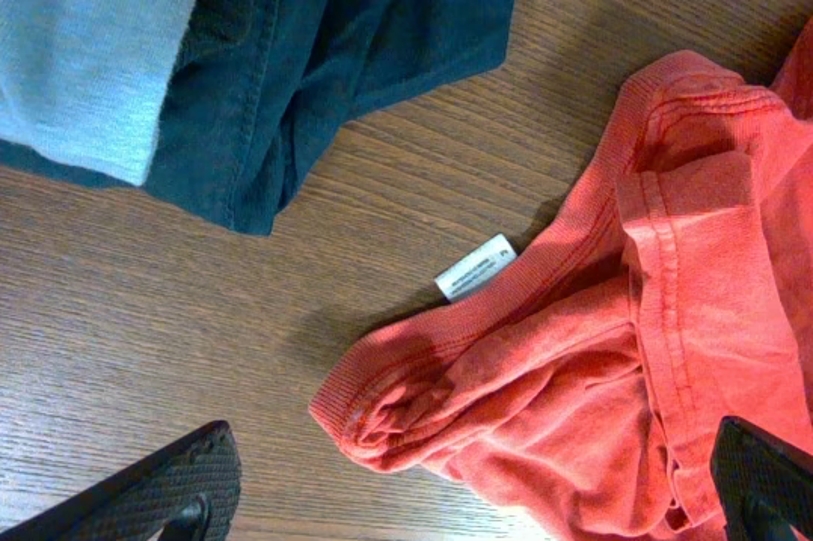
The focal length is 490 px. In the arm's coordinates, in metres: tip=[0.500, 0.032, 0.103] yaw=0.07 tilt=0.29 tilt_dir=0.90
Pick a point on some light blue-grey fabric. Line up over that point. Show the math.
Light blue-grey fabric: at (83, 50)
Going straight down, the gripper lands at: (426, 291)
Gap right in the picture ≈ -0.075 m
Gap up in the picture ≈ 0.074 m
Picture right, in the arm's axes = (cos(yaw), sin(yaw)) = (cos(0.07), sin(0.07)) = (0.998, 0.070)
Picture up, in the arm's axes = (-sin(yaw), cos(yaw)) = (-0.070, 0.998)
Move = gap right · picture right + gap up · picture up = -0.075 · (0.998, 0.070) + 0.074 · (-0.070, 0.998) = (-0.080, 0.069) m
New position = tip + move = (0.500, 0.032) + (-0.080, 0.069) = (0.420, 0.101) m
Distance to move = √((-0.080)² + 0.069²) = 0.106 m
Lined up before the move (within 0.02 m)? 0.106 ≥ 0.02, so no
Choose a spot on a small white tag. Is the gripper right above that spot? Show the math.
Small white tag: at (480, 265)
Going straight down, the gripper lands at: (426, 291)
Gap right in the picture ≈ 0.022 m
Gap up in the picture ≈ 0.010 m
Picture right, in the arm's axes = (cos(yaw), sin(yaw)) = (cos(0.07), sin(0.07)) = (0.998, 0.070)
Picture up, in the arm's axes = (-sin(yaw), cos(yaw)) = (-0.070, 0.998)
Move = gap right · picture right + gap up · picture up = 0.022 · (0.998, 0.070) + 0.010 · (-0.070, 0.998) = (0.021, 0.012) m
New position = tip + move = (0.500, 0.032) + (0.021, 0.012) = (0.521, 0.044) m
Distance to move = √(0.021² + 0.012²) = 0.024 m
Lined up (within 0.02 m)? 0.024 ≥ 0.02, so no
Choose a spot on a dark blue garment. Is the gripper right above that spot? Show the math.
Dark blue garment: at (291, 65)
Going straight down, the gripper lands at: (426, 291)
Gap right in the picture ≈ -0.041 m
Gap up in the picture ≈ 0.078 m
Picture right, in the arm's axes = (cos(yaw), sin(yaw)) = (cos(0.07), sin(0.07)) = (0.998, 0.070)
Picture up, in the arm's axes = (-sin(yaw), cos(yaw)) = (-0.070, 0.998)
Move = gap right · picture right + gap up · picture up = -0.041 · (0.998, 0.070) + 0.078 · (-0.070, 0.998) = (-0.046, 0.075) m
New position = tip + move = (0.500, 0.032) + (-0.046, 0.075) = (0.454, 0.107) m
Distance to move = √((-0.046)² + 0.075²) = 0.088 m
Lined up (within 0.02 m)? 0.088 ≥ 0.02, so no
